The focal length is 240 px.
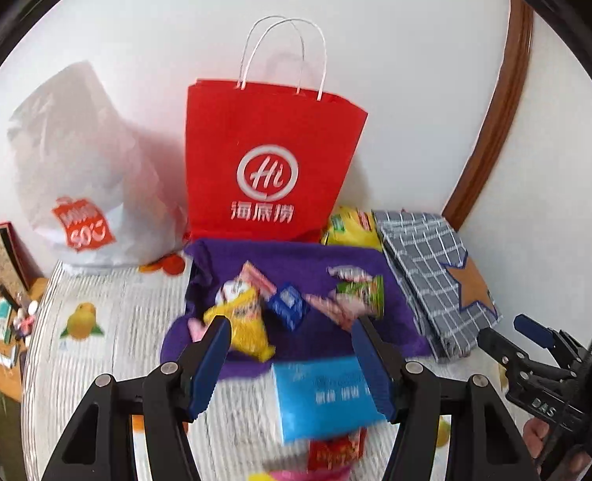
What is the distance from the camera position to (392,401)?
0.196 ft

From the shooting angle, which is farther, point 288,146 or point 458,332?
point 458,332

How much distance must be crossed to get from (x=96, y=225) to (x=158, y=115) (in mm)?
205

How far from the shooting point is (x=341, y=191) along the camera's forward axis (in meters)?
0.519

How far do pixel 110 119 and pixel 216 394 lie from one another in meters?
0.350

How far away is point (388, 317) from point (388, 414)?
326mm

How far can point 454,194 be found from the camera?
23.62 inches

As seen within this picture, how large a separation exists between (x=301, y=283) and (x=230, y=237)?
0.136 metres

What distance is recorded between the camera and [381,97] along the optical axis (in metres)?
0.390

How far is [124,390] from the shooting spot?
0.056 meters

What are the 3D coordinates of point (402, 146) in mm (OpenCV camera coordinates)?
(238, -215, 475)

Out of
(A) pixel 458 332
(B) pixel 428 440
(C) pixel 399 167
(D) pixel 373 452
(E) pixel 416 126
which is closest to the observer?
(B) pixel 428 440

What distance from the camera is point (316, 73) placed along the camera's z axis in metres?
0.340

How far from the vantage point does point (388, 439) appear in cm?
21.4

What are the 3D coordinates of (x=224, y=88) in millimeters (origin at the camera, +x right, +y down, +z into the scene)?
(-80, -176, 227)

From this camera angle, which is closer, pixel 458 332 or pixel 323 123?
pixel 323 123

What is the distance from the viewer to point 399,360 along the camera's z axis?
7.5 centimetres
